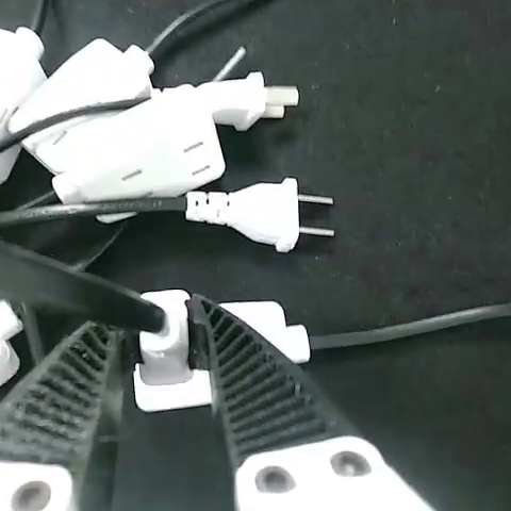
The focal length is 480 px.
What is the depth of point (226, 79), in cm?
18.8
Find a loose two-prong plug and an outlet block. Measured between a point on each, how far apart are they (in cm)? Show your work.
Loose two-prong plug: at (262, 210), depth ≈ 16.1 cm
Outlet block: at (144, 150), depth ≈ 15.1 cm
Difference in the image plane ≈ 4.2 cm
Depth difference = 16.1 - 15.1 = 1.0 cm
Total distance = √(difference in the image plane² + depth difference²) = √(4.2² + 1.0²) = 4.3 cm
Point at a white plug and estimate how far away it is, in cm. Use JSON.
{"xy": [166, 343], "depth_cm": 12.0}
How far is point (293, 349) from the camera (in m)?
0.151
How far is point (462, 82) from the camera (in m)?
0.185
